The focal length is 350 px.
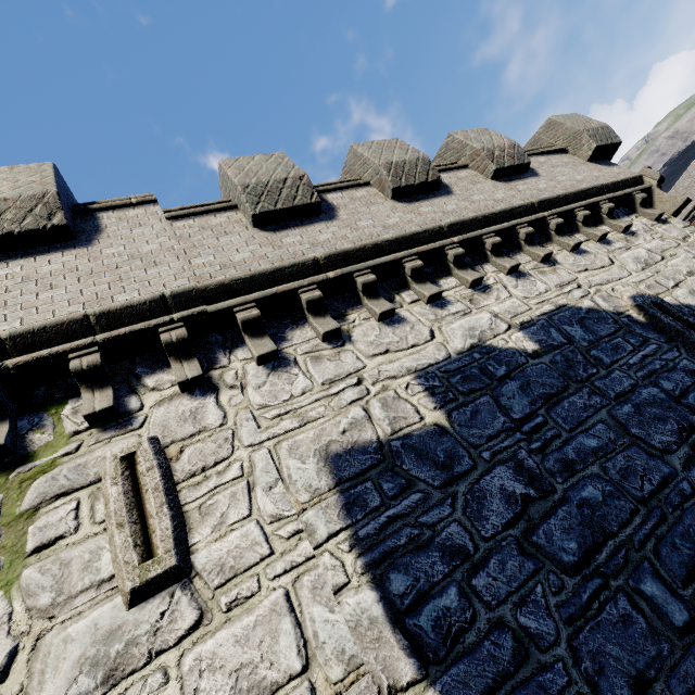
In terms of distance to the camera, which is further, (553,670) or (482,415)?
(482,415)

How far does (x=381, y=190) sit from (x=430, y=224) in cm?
147

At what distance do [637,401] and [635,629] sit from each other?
9.65 ft

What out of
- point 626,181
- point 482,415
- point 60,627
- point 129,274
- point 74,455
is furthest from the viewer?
point 626,181

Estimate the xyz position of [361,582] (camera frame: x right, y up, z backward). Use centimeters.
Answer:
(13, -219, -324)

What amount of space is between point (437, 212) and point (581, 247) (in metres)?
3.44

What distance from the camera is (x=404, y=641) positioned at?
9.80ft

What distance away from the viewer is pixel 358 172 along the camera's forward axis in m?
7.97

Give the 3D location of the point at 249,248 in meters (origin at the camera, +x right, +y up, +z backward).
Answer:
(-1.63, 1.65, -5.76)

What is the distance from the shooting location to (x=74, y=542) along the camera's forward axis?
323 cm

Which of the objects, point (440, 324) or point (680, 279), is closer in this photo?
point (440, 324)

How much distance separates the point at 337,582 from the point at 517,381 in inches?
139

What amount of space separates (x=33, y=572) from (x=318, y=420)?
9.58 feet

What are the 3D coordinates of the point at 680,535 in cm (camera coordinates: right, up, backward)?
(361, -204, -377)

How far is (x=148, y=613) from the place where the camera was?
9.66 ft

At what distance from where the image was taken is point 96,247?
5379mm

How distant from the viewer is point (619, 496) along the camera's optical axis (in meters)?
4.00

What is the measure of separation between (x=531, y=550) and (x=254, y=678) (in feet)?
9.14

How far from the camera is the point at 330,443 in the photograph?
163 inches

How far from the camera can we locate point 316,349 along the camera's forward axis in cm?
509

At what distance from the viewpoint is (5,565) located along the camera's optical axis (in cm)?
308

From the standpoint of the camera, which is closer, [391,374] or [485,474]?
[485,474]

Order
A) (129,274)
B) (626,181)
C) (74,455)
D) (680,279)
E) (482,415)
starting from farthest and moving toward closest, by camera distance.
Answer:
(626,181)
(680,279)
(129,274)
(482,415)
(74,455)
